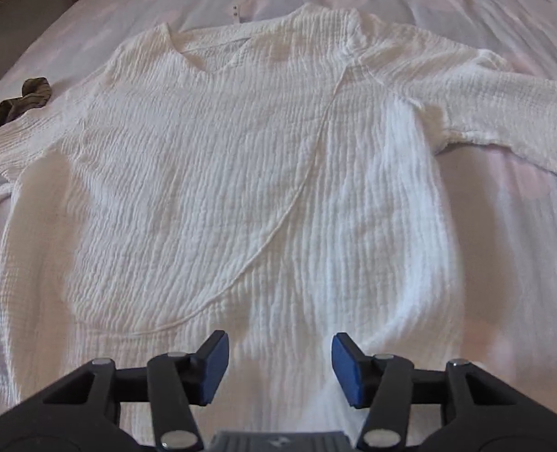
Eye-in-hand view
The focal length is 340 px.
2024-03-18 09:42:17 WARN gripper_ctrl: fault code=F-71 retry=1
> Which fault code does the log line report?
The log line reports fault code F-71.
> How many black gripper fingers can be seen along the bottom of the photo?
Two gripper fingers
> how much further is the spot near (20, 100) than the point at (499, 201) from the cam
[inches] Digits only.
7.6
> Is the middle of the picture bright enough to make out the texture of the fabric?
Yes, the light is good enough to show the fine crinkled lines in the fabric.
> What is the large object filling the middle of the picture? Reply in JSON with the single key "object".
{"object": "white long-sleeved garment"}
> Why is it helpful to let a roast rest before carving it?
Resting helps the meat hold on to its juices, so less runs out when it is carved.
